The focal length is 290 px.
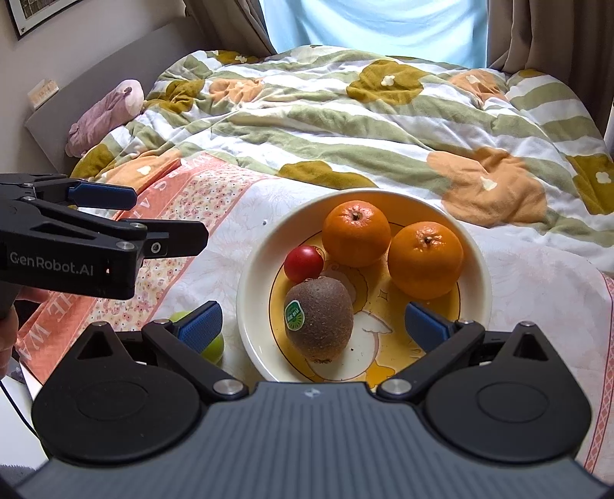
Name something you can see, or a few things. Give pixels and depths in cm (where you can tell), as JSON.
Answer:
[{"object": "mauve plush toy", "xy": [103, 115], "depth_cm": 83.9}, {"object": "brown kiwi", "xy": [319, 319], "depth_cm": 18.6}, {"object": "cream bowl", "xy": [250, 268], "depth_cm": 23.6}, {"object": "red tomato", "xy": [304, 264], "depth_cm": 23.6}, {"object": "rumpled striped flower duvet", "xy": [345, 115], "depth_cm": 72.2}, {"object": "green fruit", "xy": [214, 347]}]

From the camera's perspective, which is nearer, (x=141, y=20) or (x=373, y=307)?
(x=373, y=307)

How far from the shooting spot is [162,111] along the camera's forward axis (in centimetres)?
91.1

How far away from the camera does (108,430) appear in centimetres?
3.4

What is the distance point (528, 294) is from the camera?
20.0cm

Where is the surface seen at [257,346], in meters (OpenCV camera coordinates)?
(-0.039, 0.080, 0.197)

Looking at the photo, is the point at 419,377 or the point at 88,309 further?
the point at 88,309

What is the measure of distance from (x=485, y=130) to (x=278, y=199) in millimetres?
565

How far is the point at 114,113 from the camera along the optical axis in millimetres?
842

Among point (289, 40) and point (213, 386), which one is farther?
point (289, 40)

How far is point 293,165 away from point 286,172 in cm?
2.4

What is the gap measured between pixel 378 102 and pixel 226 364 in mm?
755

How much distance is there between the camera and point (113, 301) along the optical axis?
286mm

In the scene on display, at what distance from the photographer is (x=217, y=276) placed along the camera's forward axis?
0.282 m

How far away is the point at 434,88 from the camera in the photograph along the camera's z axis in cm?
66.0

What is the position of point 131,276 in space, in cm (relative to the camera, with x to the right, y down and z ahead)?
(-5.8, 1.3, 7.9)

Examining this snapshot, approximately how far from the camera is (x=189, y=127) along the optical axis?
91.8cm

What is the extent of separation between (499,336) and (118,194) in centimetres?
24.1
